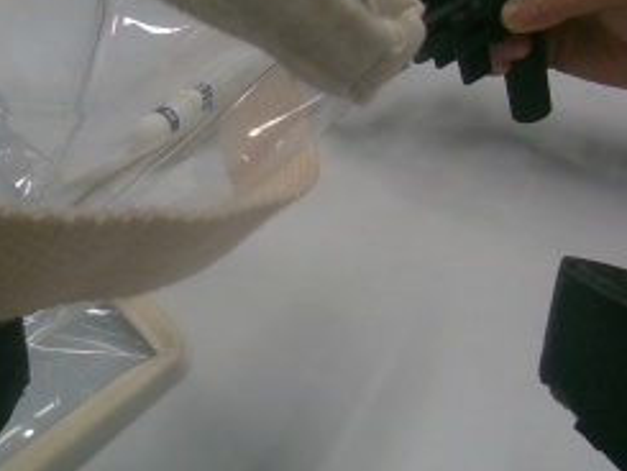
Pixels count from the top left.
need distance pixel 344,295 to pixel 461,331
Options: 7.1cm | 4.9cm
-> 4.9cm
Q: distance between pixel 170,380 and pixel 326,11?
Options: 14.4cm | 6.6cm | 31.7cm
-> 14.4cm
How much distance separates the camera from pixel 326,11?
Options: 6.3cm | 8.9cm
-> 6.3cm
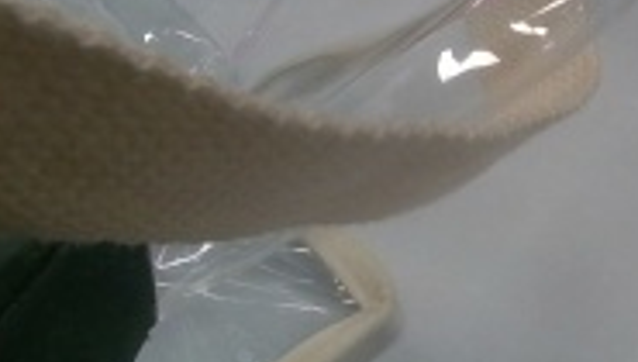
need distance the strap seen at 36,139 to pixel 132,284
Options: 2.0cm | 12.0cm | 6.6cm | 3.7cm
-> 3.7cm
Q: distance between pixel 394,315 and pixel 346,156?
Options: 27.2cm | 3.4cm | 6.8cm | 13.6cm
-> 13.6cm
How much distance separates the camera from pixel 63,318?
Options: 24.2cm | 7.3cm | 13.3cm | 4.0cm
-> 7.3cm
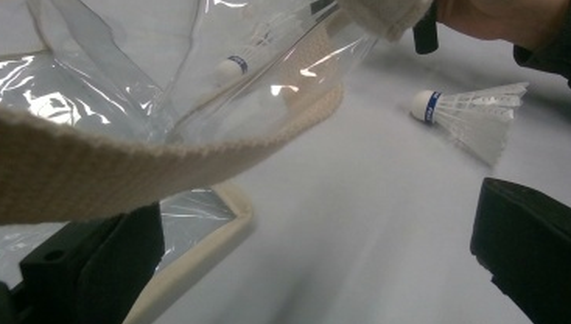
need distance pixel 184,2 to pixel 8,264
Options: 22.5cm | 34.8cm
-> 34.8cm
Q: distance between pixel 481,83 and pixel 361,193?
Options: 96.8cm | 50.1cm | 26.0cm
-> 26.0cm
How much distance separates the camera from pixel 535,58?
Options: 31.4cm | 17.1cm
-> 31.4cm
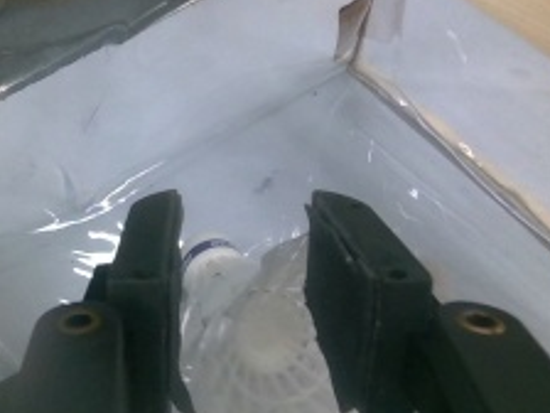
need distance the white shuttlecock seen at 256,350 to pixel 99,340
Options: 14.9cm | 30.1cm
-> 14.9cm
Q: distance between pixel 185,133 and pixel 298,111?
Options: 1.2cm | 5.8cm | 2.6cm
-> 5.8cm
How much distance separates the camera from the white shuttlecock seen at 256,350?
Options: 5.4cm | 20.8cm | 10.6cm | 40.7cm
-> 20.8cm
